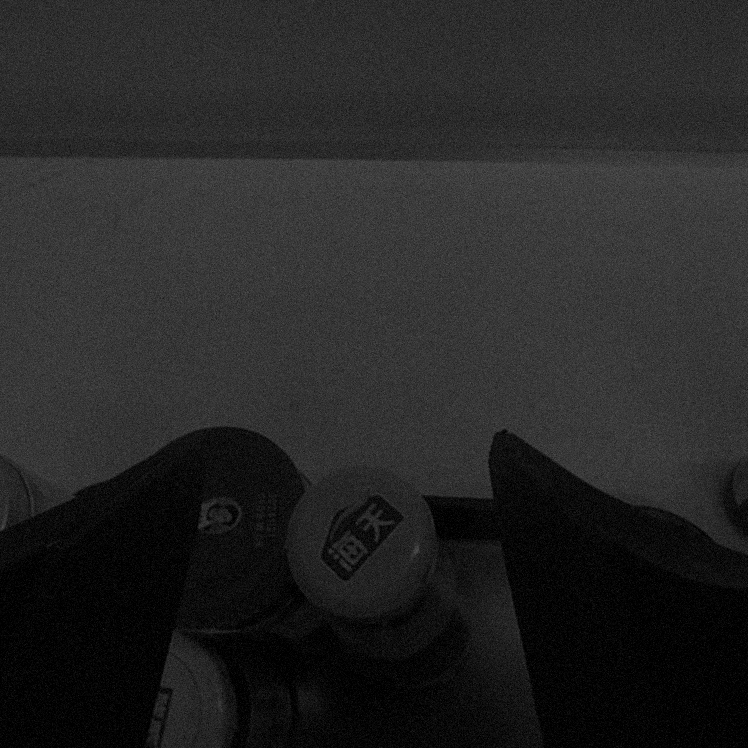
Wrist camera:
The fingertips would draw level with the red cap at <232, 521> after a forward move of 0.4 inches.
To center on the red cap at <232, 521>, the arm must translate left.
